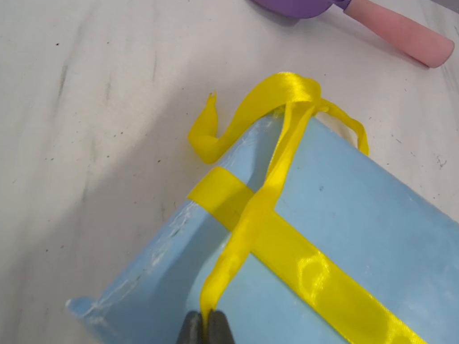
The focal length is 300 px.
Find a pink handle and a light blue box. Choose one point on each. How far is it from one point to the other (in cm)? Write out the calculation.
Pink handle: pixel (416, 39), depth ≈ 27.6 cm
Light blue box: pixel (434, 274), depth ≈ 12.4 cm
Offset in the image plane ≈ 17.5 cm
Depth offset = 27.6 − 12.4 = 15.2 cm
Straight-line distance = √(offset in the image plane² + depth offset²) = √(17.5² + 15.2²) = 23.2 cm
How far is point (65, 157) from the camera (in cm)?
20.9
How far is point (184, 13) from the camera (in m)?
0.28
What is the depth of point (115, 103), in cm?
23.3
